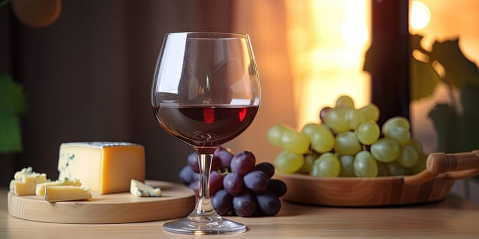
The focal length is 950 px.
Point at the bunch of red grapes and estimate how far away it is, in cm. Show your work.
Position in the image: (238, 184)
Opposite edges: (185, 166), (280, 203)
Apparent size = √((280 - 185)² + (203 - 166)²) = 102 px
Real size ≈ 9.9 cm
Distance from the camera = focal length · real size / apparent size = 950 · 9.9 / 102 = 92.2 cm
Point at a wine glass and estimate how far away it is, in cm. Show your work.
Position in the image: (204, 107)
Opposite edges: (203, 233), (206, 32)
Apparent size = √((206 - 203)² + (233 - 32)²) = 201 px
Real size ≈ 17.1 cm
Distance from the camera = focal length · real size / apparent size = 950 · 17.1 / 201 = 80.8 cm
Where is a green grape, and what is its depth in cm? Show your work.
Position in the image: (385, 150)
Opposite edges: (371, 149), (398, 151)
Apparent size = √((398 - 371)² + (151 - 149)²) = 27 px
Real size ≈ 2.8 cm
Distance from the camera = focal length · real size / apparent size = 950 · 2.8 / 27 = 98.5 cm
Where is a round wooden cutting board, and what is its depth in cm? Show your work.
Position in the image: (107, 206)
Opposite edges: (8, 212), (194, 202)
Apparent size = √((194 - 8)² + (212 - 202)²) = 186 px
Real size ≈ 17.3 cm
Distance from the camera = focal length · real size / apparent size = 950 · 17.3 / 186 = 88.4 cm
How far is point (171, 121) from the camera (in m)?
0.81
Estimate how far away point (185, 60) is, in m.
0.81
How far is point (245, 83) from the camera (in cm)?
81.9
